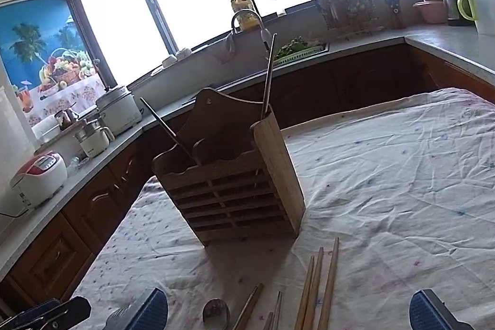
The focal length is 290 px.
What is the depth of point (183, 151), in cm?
36.8
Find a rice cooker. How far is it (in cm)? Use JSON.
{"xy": [41, 176], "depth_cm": 98.0}
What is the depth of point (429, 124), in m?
0.440
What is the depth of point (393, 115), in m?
0.512
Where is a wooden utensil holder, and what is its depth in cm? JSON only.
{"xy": [242, 189], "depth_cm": 31.6}
